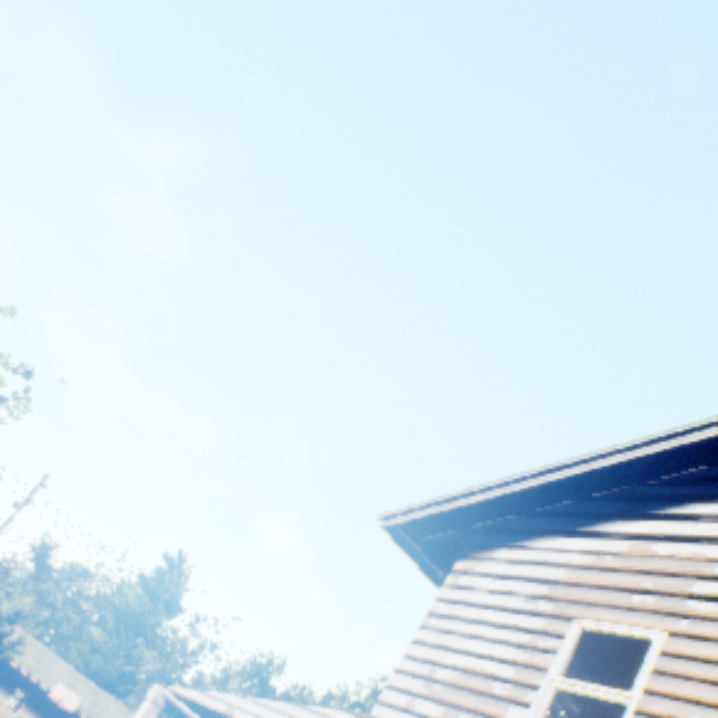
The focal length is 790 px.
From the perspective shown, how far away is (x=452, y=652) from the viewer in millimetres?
9802

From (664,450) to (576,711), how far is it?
6169 millimetres

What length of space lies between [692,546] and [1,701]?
46756mm

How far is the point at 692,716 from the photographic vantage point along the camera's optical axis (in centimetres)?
761

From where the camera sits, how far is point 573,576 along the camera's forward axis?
32.0ft

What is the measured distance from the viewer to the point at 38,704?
44184 mm

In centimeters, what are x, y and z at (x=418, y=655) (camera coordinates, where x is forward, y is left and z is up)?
(1009, -72, -388)

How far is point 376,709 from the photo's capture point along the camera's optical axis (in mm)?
9733

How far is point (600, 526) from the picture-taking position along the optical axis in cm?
1015

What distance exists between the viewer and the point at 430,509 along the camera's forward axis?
37.6 ft

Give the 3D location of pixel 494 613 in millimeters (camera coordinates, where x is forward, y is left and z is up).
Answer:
(9956, -1609, -3224)

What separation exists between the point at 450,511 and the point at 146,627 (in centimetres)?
5684

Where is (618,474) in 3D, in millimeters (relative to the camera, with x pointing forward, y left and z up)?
(10375, -3037, -1533)

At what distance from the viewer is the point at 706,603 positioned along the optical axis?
8.52 metres

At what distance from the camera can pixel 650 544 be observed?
952 cm
